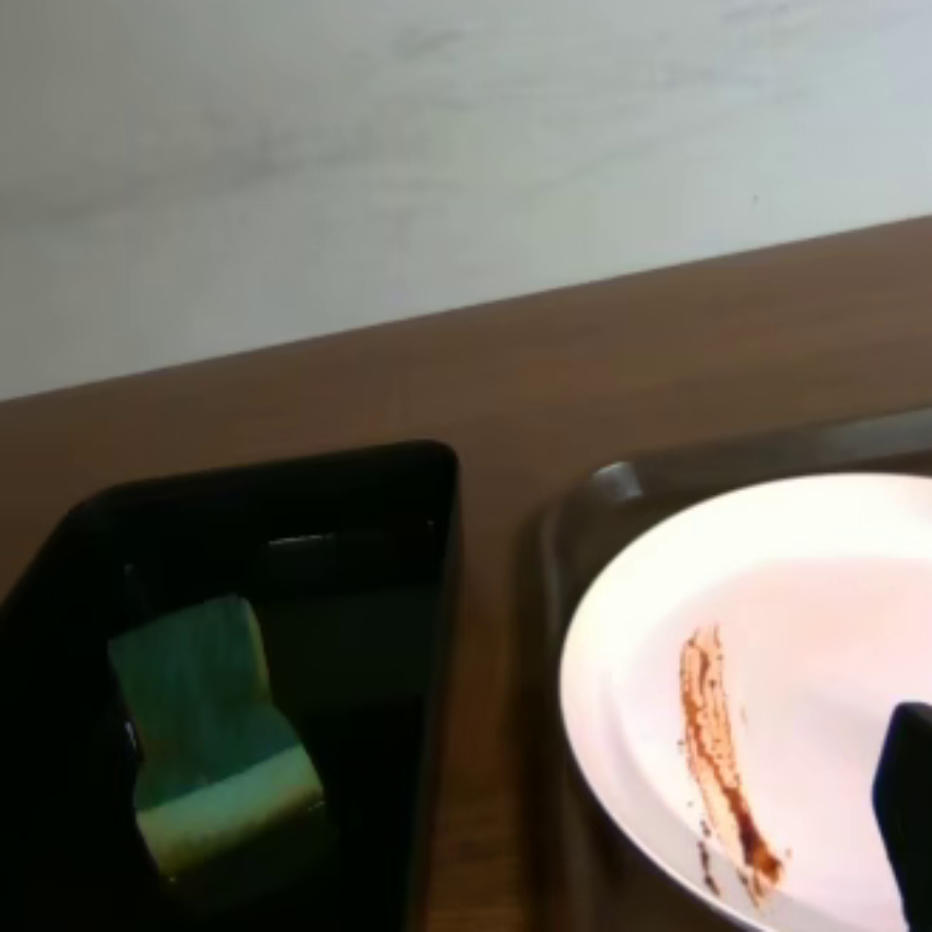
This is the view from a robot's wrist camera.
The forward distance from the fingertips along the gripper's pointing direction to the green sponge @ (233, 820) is 13.4 centimeters.
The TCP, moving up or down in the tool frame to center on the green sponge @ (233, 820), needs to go 16.2 centimeters down.
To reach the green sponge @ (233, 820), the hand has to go left.
